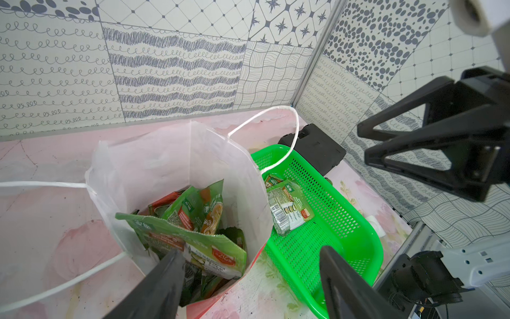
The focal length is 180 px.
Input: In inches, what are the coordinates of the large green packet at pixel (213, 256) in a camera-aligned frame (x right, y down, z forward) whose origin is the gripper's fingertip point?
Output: [-1.6, 1.9, 3.5]
